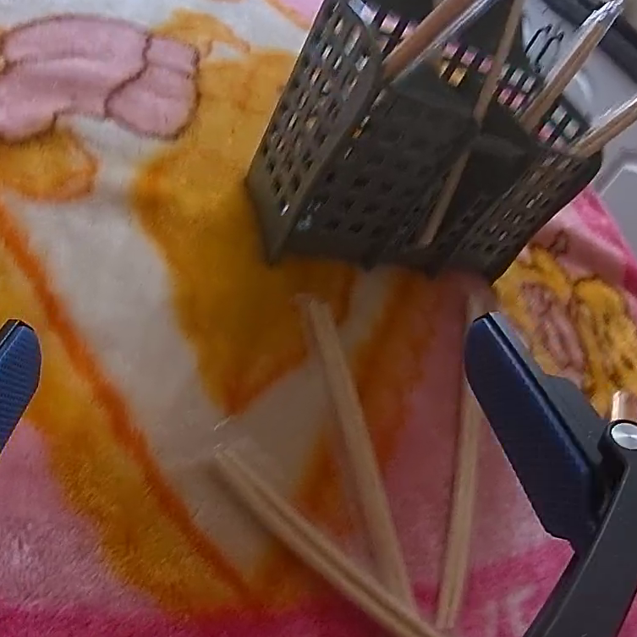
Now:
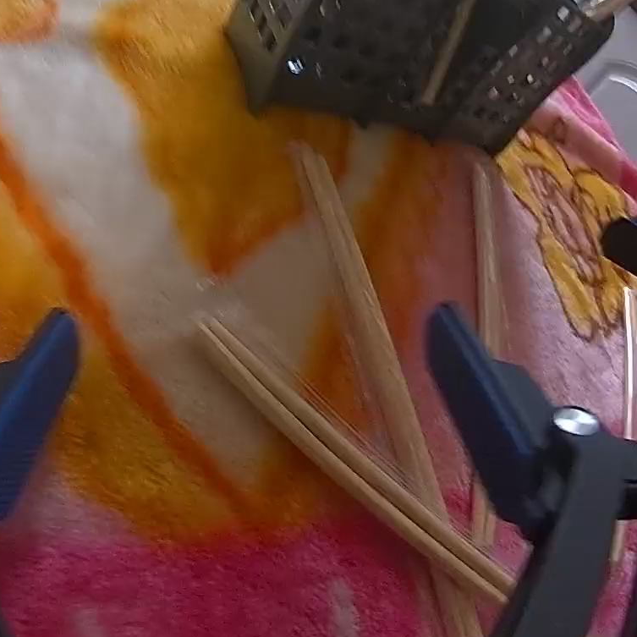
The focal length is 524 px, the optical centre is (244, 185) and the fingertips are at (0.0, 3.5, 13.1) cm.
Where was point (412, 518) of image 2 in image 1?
[382, 606]
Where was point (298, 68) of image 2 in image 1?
[308, 225]
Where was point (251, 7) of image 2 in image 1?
[268, 165]
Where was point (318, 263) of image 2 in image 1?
[317, 400]
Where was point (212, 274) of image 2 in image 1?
[228, 413]
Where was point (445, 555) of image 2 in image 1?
[410, 635]
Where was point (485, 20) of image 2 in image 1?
[478, 173]
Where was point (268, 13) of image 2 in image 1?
[282, 176]
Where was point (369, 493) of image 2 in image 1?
[346, 585]
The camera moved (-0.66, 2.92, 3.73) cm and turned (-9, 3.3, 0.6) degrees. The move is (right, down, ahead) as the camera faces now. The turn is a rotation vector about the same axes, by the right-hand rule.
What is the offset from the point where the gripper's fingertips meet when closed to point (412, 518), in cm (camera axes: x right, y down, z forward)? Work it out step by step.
In image 1: (382, 606)
Lens distortion: too large to triangulate
Depth ≈ 12.0 cm
Right of the camera ≈ 4.7 cm
Down from the camera ≈ 9.4 cm
From the fingertips = (right, down, depth) - fingertips = (4.7, 9.4, 12.0) - (0.0, 3.5, 13.1) = (4.7, 5.9, -1.1) cm
Between the fingers? no
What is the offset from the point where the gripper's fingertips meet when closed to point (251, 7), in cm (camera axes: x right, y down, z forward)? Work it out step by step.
In image 1: (268, 165)
Lens distortion: too large to triangulate
Depth ≈ 23.5 cm
Right of the camera ≈ 0.3 cm
Down from the camera ≈ -8.4 cm
From the fingertips = (right, down, depth) - fingertips = (0.3, -8.4, 23.5) - (0.0, 3.5, 13.1) = (0.3, -11.9, 10.4) cm
Between the fingers? no
